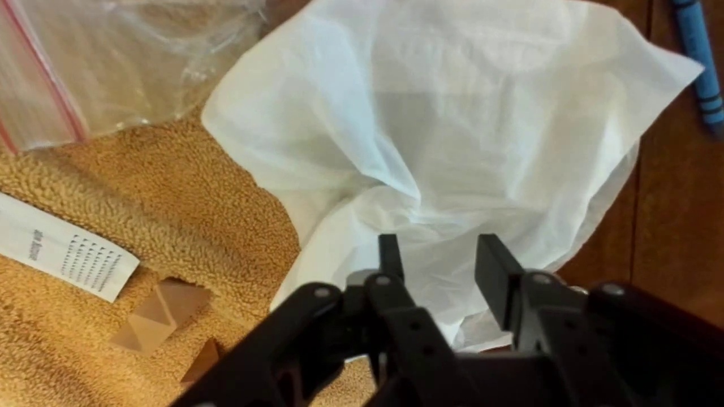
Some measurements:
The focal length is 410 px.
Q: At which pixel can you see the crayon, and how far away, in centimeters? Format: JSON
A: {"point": [700, 51], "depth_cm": 17.4}
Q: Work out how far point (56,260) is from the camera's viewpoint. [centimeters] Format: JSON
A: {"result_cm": 19.7}
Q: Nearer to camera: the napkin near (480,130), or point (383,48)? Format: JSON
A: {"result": "point (383,48)"}
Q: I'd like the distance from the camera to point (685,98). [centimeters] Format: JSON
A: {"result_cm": 18.7}
